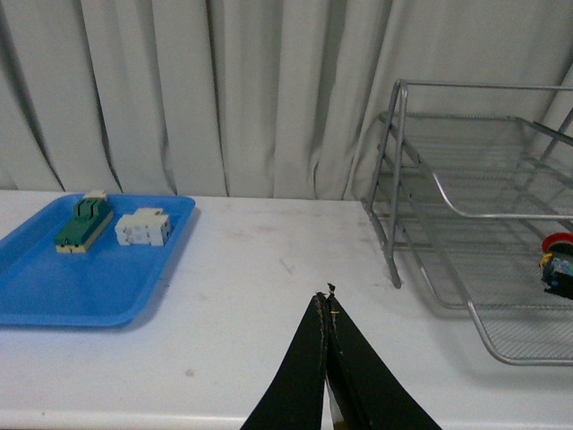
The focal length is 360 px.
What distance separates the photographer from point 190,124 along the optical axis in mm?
627

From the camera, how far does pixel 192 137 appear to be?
0.642 m

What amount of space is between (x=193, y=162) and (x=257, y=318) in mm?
351

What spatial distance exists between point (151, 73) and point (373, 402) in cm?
62.7

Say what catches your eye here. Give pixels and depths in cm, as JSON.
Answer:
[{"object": "white block", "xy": [144, 227], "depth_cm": 55.3}, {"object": "green-and-cream block", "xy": [83, 225], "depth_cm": 56.3}]

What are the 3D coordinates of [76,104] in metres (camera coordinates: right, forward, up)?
(-0.362, 0.612, 0.200)

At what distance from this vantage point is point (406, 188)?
484 millimetres

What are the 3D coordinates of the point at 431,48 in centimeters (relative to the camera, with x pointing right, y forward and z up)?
(23.1, 56.2, 27.2)

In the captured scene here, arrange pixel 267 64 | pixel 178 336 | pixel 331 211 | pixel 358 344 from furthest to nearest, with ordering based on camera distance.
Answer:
pixel 331 211, pixel 267 64, pixel 178 336, pixel 358 344

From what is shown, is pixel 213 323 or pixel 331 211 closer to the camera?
pixel 213 323

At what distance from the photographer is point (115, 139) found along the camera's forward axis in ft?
2.126

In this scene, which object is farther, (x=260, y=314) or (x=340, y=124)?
(x=340, y=124)

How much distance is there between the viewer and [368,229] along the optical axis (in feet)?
2.120

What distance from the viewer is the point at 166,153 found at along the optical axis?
26.53 inches

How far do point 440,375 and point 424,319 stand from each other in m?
0.083

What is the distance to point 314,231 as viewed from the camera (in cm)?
63.7

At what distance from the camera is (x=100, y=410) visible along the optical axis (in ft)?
1.120

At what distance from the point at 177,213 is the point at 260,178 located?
169 millimetres
